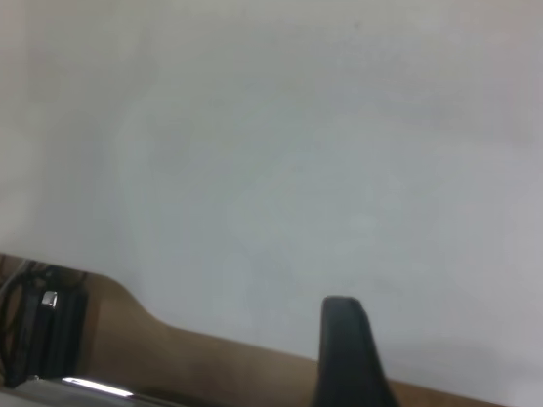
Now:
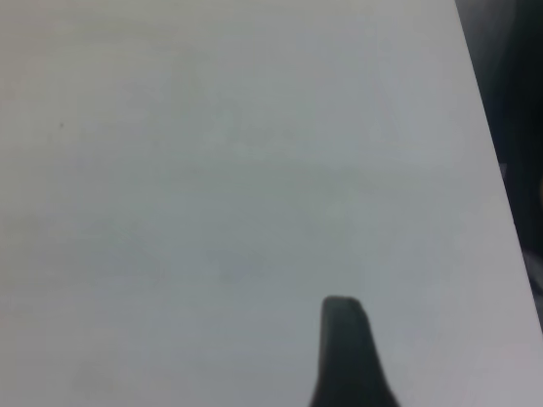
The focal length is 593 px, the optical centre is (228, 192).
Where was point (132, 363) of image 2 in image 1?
[310, 265]
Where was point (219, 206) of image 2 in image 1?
[421, 109]
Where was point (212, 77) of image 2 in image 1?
out of view
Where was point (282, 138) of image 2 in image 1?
[513, 29]
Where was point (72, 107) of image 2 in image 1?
out of view
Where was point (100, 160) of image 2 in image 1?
[295, 42]
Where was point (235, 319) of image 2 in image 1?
[422, 238]
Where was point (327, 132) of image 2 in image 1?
out of view
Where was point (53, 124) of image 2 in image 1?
out of view
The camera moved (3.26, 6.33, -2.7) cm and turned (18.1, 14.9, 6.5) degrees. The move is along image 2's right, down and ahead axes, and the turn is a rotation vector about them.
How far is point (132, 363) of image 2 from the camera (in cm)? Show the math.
Same point in image 1: (310, 265)
Lens distortion: small
Corrected for the turn = (310, 265) rotated by (-18.1, -14.9, -6.5) degrees = (174, 468)
Parallax in y = 468 - 363 = 105 px
Pixels from centre = 468 - 192 = 276 px
Depth = (focal length · move down - pixels from centre · move ahead) / parallax = (593 · 6.33 - 276 · (-2.7)) / 105 = (3753.69 - (-745.2)) / 105 = 4498.89 / 105 = 42.8 cm
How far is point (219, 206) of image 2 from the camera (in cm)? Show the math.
Same point in image 1: (421, 109)
Lens distortion: small
Corrected for the turn = (421, 109) rotated by (-18.1, -14.9, -6.5) degrees = (260, 286)
Parallax in y = 286 - 206 = 80 px
Pixels from centre = 286 - 192 = 94 px
Depth = (focal length · move down - pixels from centre · move ahead) / parallax = (593 · 6.33 - 94 · (-2.7)) / 80 = (3753.69 - (-253.8)) / 80 = 4007.49 / 80 = 50.1 cm
